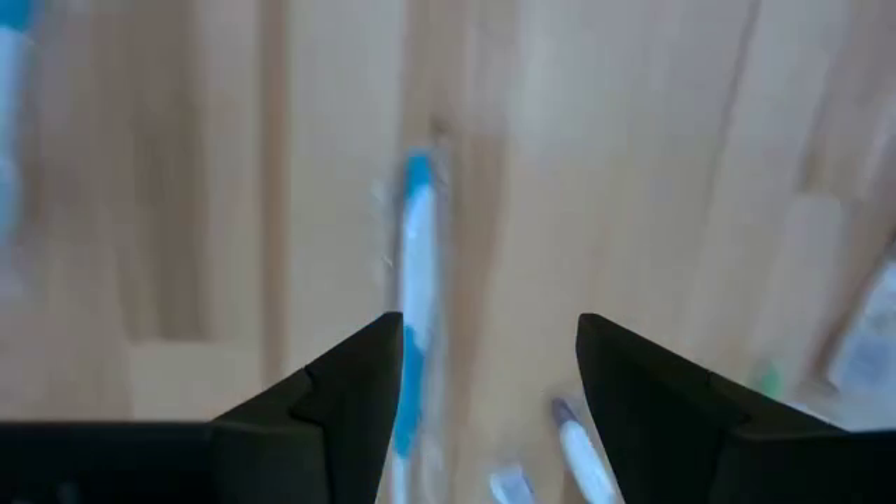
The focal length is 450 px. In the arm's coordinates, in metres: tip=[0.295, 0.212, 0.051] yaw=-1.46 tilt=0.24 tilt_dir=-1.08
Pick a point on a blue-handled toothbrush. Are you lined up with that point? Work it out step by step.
Blue-handled toothbrush: at (415, 266)
Where the gripper would land: (440, 261)
Error right in the picture ≈ -0.010 m
Error up in the picture ≈ 0.000 m
Picture right, in the arm's axes = (cos(yaw), sin(yaw)) = (cos(-1.46), sin(-1.46)) = (0.111, -0.994)
Picture up, in the arm's axes = (-sin(yaw), cos(yaw)) = (0.994, 0.111)
Move = error right × picture right + error up × picture up = -0.010 × (0.111, -0.994) + 0.000 × (0.994, 0.111) = (-0.001, 0.010) m
Target = tip + move = (0.295, 0.212) + (-0.001, 0.010) = (0.294, 0.222) m
Distance to move = √((-0.001)² + 0.010²) = 0.010 m
Lined up (within 0.02 m)? 0.010 < 0.02, so yes
